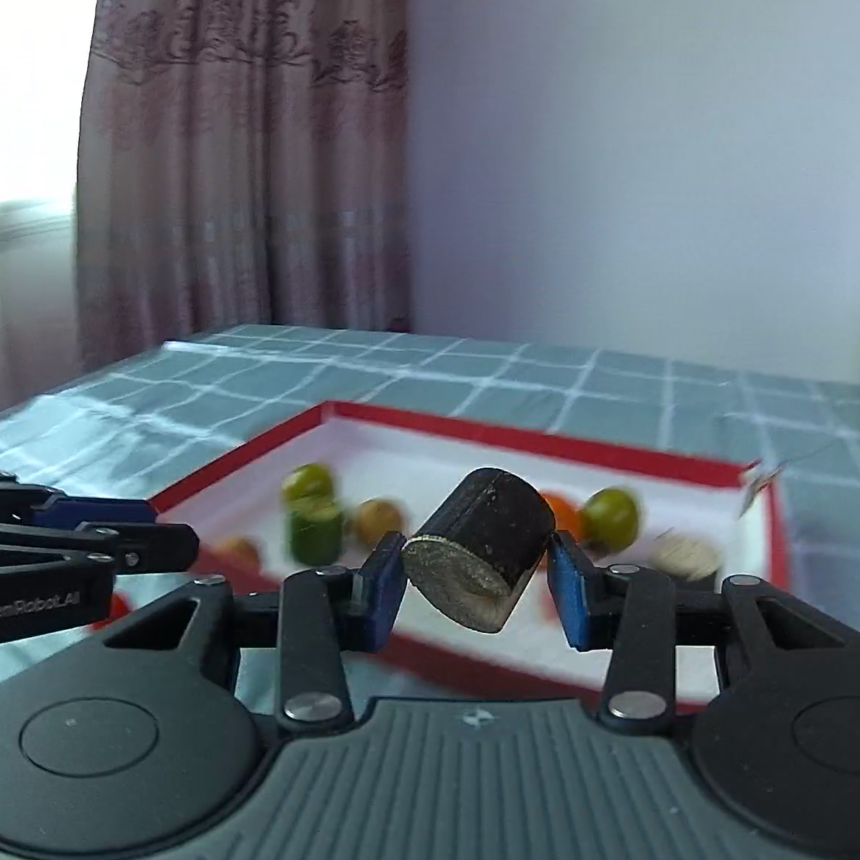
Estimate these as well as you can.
Operator: In a mirrored copy of the camera image, which side of the green fruit located at 611,512 would the short dark-skinned sugarcane stub appear on: left or right?
Robot: right
Operator: From the camera's view, which way should the short dark-skinned sugarcane stub be slid if it is meant to get closer to the green fruit located at 611,512 sideways: left or right?
Robot: right
